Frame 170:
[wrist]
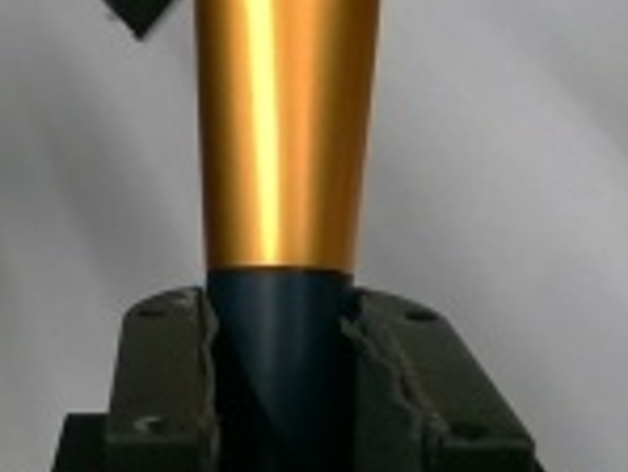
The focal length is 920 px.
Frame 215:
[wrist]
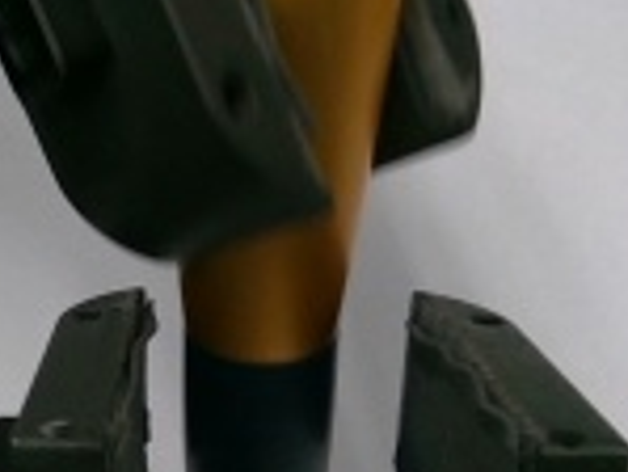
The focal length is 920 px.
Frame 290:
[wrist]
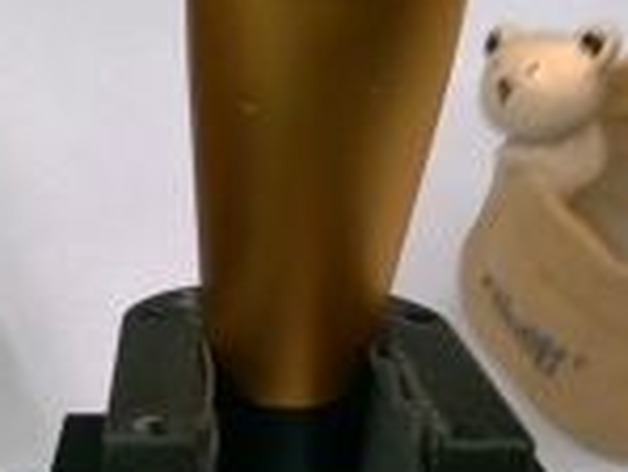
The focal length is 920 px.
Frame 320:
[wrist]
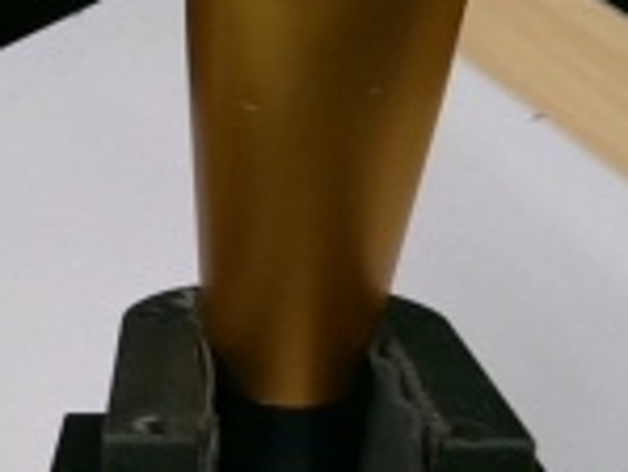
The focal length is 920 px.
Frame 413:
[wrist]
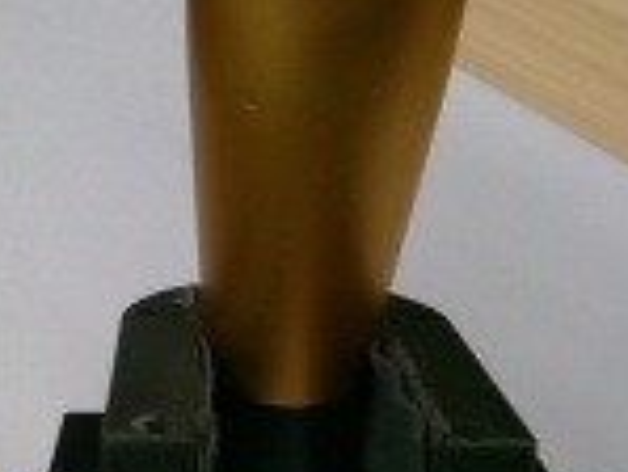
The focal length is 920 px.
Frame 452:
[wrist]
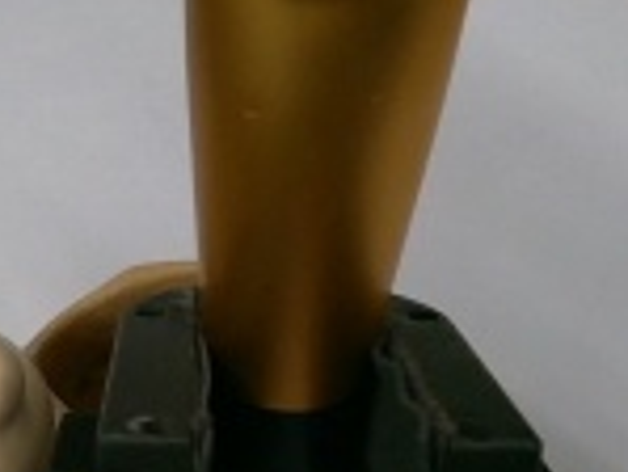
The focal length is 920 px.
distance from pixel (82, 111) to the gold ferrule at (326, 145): 19.0cm
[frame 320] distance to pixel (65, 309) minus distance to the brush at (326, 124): 28.3cm
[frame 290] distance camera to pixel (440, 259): 30.5cm
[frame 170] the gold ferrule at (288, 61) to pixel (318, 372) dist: 2.9cm
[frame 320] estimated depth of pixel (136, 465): 7.2cm
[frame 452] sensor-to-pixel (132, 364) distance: 8.5cm
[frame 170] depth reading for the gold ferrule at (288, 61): 8.8cm
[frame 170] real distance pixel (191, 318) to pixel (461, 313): 16.0cm
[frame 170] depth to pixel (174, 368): 7.8cm
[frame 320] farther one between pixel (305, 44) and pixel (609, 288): pixel (609, 288)
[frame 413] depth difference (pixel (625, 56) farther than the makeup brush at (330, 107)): 28.4cm
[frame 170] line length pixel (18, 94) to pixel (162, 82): 4.6cm
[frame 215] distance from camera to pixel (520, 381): 8.6cm
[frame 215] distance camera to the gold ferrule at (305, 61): 9.1cm
